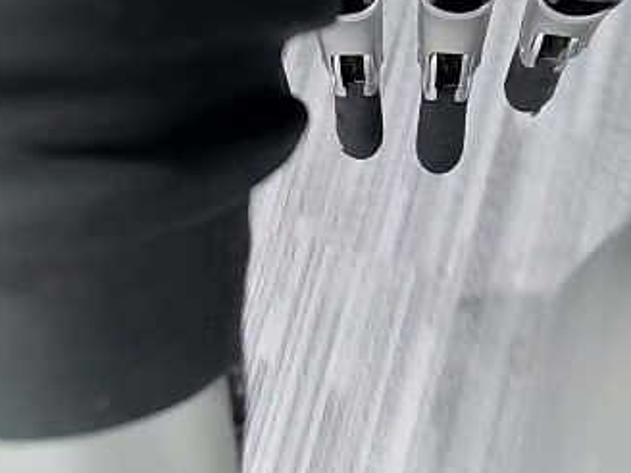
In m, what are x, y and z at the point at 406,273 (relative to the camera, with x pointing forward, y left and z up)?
(0.648, -0.101, -0.042)

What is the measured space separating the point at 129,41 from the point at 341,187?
665 millimetres

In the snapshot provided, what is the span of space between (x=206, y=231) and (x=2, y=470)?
0.03 meters

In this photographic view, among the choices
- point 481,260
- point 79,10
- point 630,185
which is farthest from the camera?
point 481,260

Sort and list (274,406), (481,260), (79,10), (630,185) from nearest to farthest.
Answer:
(79,10) → (630,185) → (481,260) → (274,406)

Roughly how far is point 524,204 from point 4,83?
1.922 ft

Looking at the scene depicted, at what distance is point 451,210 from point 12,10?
0.61 metres

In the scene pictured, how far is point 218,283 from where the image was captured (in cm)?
6.3

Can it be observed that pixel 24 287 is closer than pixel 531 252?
Yes

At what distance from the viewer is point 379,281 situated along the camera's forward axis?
666mm

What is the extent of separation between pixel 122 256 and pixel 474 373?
0.59m

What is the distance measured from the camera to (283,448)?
2.338ft

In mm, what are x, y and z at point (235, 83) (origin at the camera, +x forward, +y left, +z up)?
(55, 8, 14)

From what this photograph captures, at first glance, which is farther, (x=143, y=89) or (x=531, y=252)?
(x=531, y=252)

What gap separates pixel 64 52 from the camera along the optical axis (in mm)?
46

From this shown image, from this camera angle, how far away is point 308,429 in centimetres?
69.6

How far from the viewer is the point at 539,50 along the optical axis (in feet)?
0.47

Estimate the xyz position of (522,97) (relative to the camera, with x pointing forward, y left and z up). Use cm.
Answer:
(17.8, -6.6, 4.5)

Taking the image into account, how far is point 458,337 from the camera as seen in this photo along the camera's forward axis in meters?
0.61

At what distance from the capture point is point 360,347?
2.199 ft

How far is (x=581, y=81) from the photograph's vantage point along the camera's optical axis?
0.56 m
